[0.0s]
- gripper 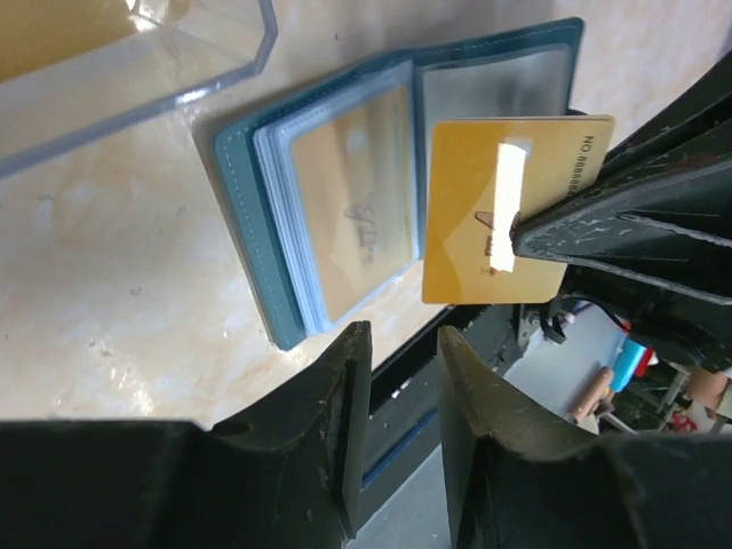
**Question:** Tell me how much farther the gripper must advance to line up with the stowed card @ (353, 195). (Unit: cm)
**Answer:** The axial distance from the jaws to the stowed card @ (353, 195) is 6.0 centimetres.

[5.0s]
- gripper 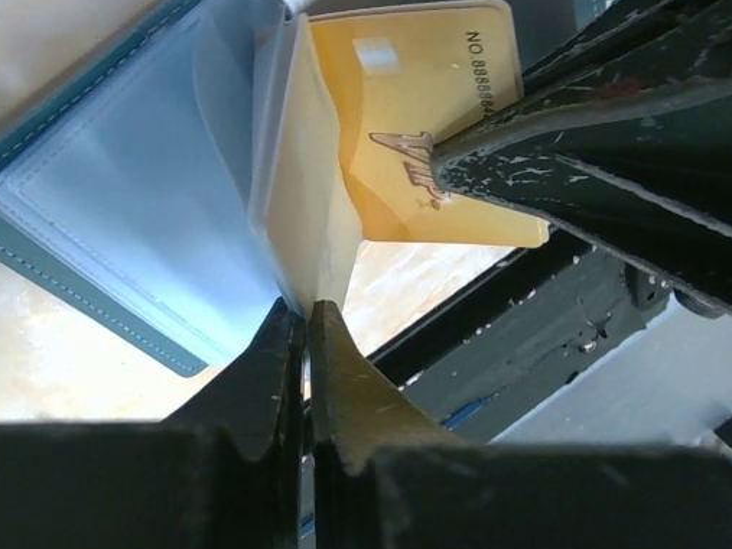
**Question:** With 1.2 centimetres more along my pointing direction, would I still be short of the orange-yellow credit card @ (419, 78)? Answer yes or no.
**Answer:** yes

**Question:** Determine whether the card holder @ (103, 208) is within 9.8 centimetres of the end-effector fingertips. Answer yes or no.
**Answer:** yes

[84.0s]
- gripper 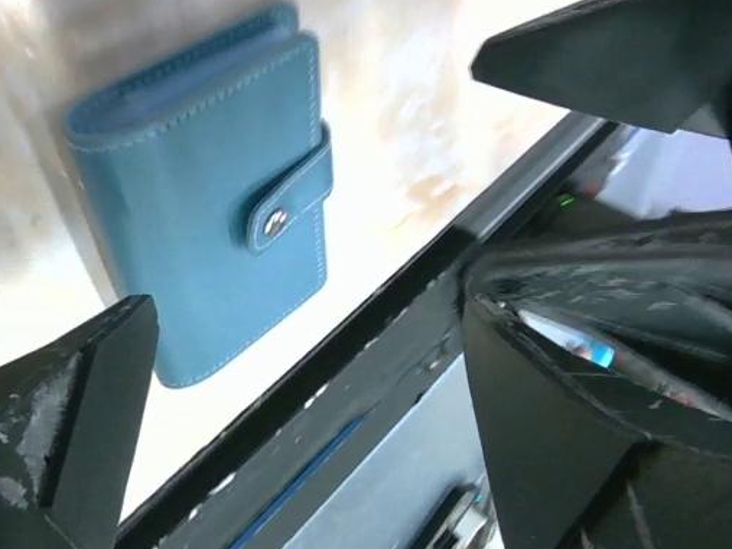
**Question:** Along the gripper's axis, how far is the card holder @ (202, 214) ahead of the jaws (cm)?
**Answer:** Moving straight along its axis, the tool tip reaches the level of the card holder @ (202, 214) after 3.3 centimetres.

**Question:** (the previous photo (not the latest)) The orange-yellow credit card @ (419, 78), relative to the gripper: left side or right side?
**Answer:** Relative to the end effector, the orange-yellow credit card @ (419, 78) falls on the right.

